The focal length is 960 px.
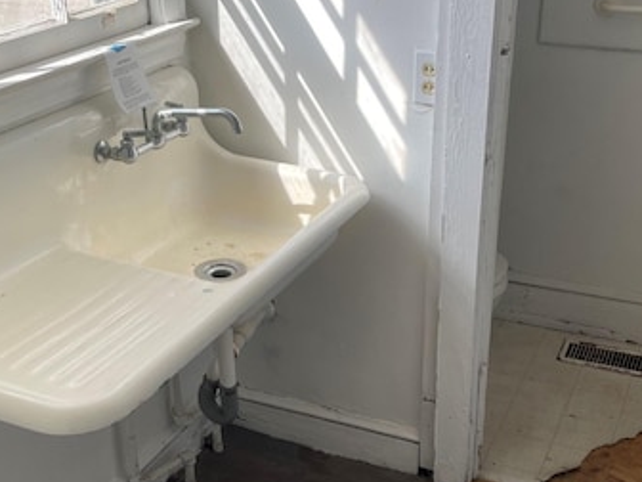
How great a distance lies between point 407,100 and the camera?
1979mm

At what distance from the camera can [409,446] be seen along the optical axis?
2.28 meters

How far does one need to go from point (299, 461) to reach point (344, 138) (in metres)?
0.82

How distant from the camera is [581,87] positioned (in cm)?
271

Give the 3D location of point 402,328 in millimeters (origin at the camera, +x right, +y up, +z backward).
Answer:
(186, -200, -2189)

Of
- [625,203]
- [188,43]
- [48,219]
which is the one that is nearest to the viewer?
[48,219]

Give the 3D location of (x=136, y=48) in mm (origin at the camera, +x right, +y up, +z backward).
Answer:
(-364, 378, -1920)

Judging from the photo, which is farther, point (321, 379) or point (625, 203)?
point (625, 203)

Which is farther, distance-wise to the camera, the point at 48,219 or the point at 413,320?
the point at 413,320

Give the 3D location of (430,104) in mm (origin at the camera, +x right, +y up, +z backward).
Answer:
(223, 276, -1961)

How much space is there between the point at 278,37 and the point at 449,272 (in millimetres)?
621

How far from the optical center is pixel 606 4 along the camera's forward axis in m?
2.56

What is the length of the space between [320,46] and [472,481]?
3.52 ft

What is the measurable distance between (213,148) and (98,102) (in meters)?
0.34

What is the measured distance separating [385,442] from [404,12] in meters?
1.01

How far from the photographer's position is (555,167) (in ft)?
9.26

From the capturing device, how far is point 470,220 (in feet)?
6.58

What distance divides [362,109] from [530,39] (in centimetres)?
90

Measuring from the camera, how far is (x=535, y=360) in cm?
281

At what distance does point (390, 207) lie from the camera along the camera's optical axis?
2083mm

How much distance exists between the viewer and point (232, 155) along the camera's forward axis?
2.12 metres

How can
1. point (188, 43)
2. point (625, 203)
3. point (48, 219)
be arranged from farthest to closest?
point (625, 203)
point (188, 43)
point (48, 219)

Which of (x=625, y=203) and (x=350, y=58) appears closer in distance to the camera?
(x=350, y=58)
